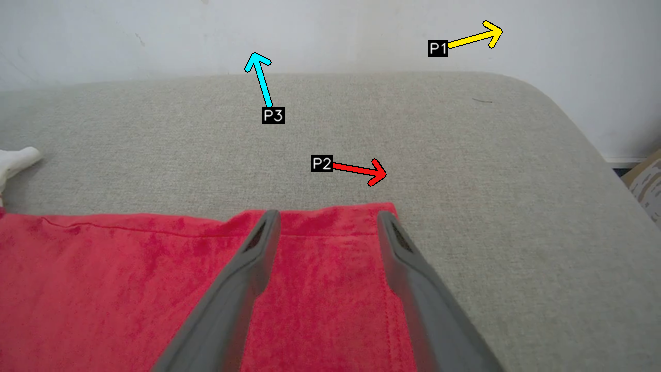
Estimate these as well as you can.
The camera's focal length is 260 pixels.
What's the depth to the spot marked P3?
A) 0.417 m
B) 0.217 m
A

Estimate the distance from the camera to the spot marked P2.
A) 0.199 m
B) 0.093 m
A

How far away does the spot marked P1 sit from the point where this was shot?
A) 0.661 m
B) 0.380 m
B

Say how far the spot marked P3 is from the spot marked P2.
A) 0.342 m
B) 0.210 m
A

